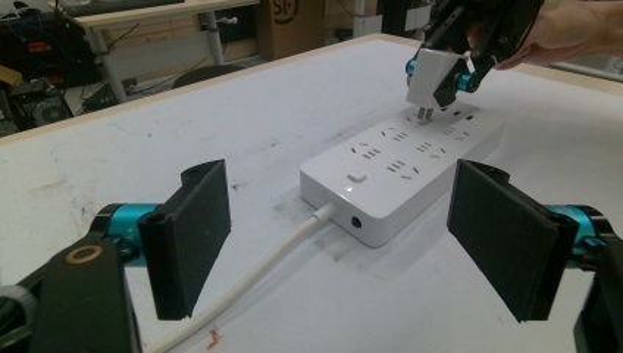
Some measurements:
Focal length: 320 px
* **true distance point (394, 28) to point (509, 62):** 1193 mm
* **measured depth of point (412, 216):** 245 mm
* **point (560, 287) range from camera:** 202 mm
* **point (503, 328) range from camera:** 182 mm
* **nearest to cam (point (394, 28)|point (276, 124)):** point (276, 124)
* **distance point (412, 216) to point (276, 124):** 204 mm
